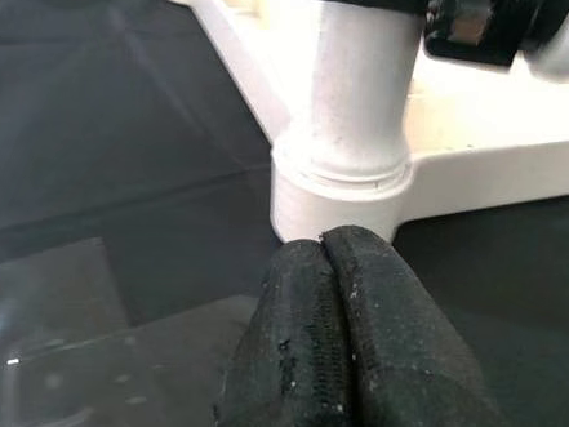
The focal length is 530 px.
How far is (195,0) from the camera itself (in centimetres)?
39.6

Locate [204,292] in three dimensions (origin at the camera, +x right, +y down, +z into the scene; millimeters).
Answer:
(-29, 29, 194)

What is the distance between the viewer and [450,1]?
12.3cm

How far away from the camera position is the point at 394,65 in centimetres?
15.3

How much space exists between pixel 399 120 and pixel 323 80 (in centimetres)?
3.1

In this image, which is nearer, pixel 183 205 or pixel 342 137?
pixel 342 137

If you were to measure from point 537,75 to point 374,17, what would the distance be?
4.6 centimetres

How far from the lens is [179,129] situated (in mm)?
279

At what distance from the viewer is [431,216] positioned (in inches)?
9.14

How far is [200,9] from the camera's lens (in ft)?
1.26

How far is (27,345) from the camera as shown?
17.2 cm

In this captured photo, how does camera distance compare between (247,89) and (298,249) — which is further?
(247,89)

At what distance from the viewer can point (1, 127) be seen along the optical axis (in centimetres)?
26.8

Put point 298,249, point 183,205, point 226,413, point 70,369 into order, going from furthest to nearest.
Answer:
1. point 183,205
2. point 70,369
3. point 298,249
4. point 226,413

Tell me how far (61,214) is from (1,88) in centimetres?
12.5

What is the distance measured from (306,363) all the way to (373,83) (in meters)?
0.12

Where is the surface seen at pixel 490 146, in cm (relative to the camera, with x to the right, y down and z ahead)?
(8.4, -2.7, 20.9)

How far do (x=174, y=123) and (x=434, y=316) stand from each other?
238 millimetres

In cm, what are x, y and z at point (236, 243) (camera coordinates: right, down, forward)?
(-1.9, 1.2, 21.6)

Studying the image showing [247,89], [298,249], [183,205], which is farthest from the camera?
[247,89]

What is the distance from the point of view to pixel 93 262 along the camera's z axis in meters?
0.20

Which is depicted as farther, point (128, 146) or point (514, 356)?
point (128, 146)
